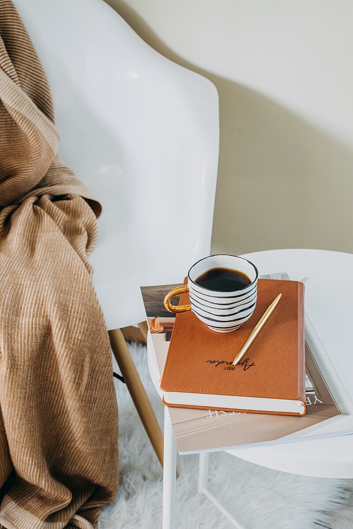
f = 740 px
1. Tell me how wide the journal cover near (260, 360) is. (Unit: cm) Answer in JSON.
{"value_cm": 16.0}
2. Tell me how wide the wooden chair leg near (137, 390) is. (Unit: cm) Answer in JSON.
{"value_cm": 2.6}
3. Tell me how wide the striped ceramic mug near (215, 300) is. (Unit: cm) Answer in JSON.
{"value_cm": 8.9}
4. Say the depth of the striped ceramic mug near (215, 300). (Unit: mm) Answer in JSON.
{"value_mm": 834}
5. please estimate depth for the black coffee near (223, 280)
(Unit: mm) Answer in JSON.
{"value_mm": 883}
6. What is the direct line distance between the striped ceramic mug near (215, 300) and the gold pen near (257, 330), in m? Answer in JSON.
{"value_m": 0.073}
